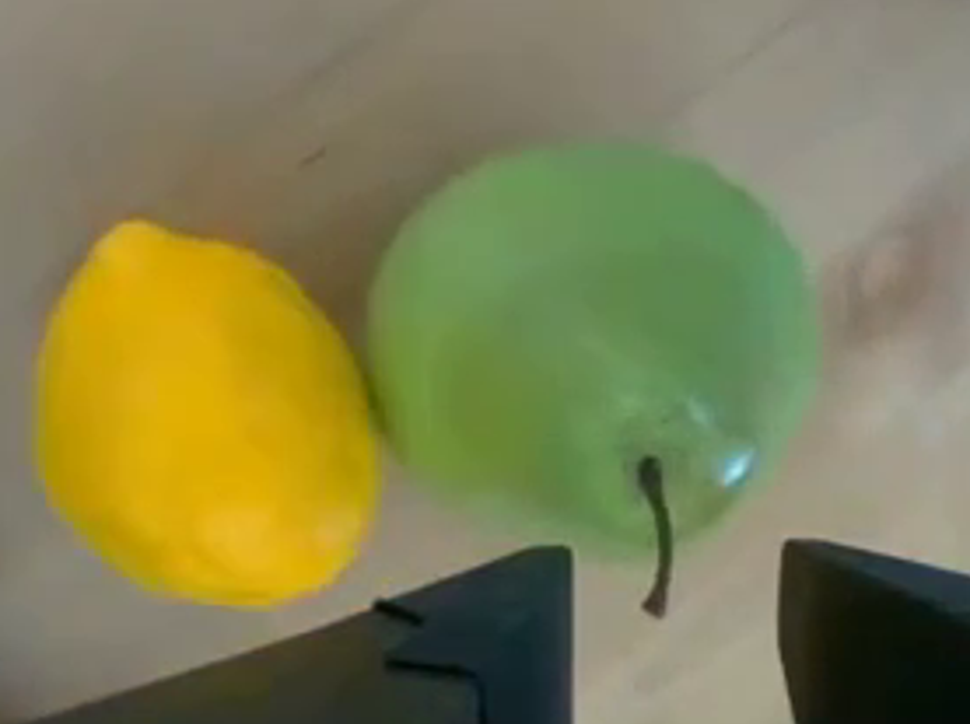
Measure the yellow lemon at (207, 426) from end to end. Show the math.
Actual size: about 5.6 cm
Edges: (166, 592), (252, 249)
Apparent size = sqrt((252 - 166)^2 + (592 - 249)^2) = 354 px
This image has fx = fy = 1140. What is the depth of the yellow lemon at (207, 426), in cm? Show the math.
Distance from the camera = focal length * actual size / apparent size = 1140 * 5.6 / 354 = 18.0 cm
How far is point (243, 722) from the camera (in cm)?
5.3
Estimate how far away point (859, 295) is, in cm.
25.3
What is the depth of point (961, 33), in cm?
23.4
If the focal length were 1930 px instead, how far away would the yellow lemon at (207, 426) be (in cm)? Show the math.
Distance from the camera = focal length * actual size / apparent size = 1930 * 5.6 / 354 = 30.5 cm
